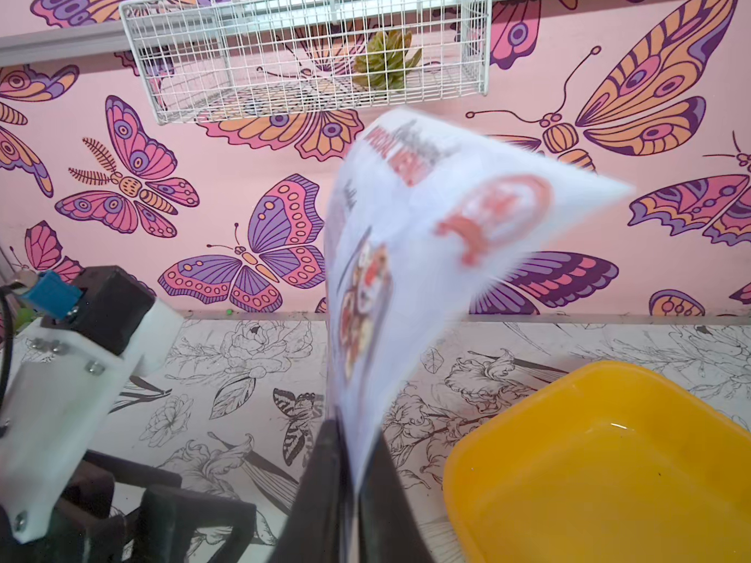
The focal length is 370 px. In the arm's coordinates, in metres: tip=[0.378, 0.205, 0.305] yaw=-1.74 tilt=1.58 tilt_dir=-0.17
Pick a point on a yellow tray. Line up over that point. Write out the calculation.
Yellow tray: at (627, 475)
Where the gripper would land: (349, 439)
Gap right in the image ≈ 0.222 m
Gap up in the image ≈ 0.154 m, after correcting for the viewing angle (in raw pixels, the point is below the landing spot)
Image right, in the arm's axes = (cos(yaw), sin(yaw)) = (cos(-1.74), sin(-1.74)) = (-0.168, -0.986)
Image up, in the arm's axes = (-sin(yaw), cos(yaw)) = (0.986, -0.168)
Move = gap right × image right + gap up × image up = 0.222 × (-0.168, -0.986) + 0.154 × (0.986, -0.168) = (0.115, -0.245) m
New position = tip + move = (0.378, 0.205) + (0.115, -0.245) = (0.493, -0.040) m
Length of the move = √(0.115² + (-0.245)²) = 0.271 m
Lined up before the move (within 0.02 m)? 0.271 ≥ 0.02, so no
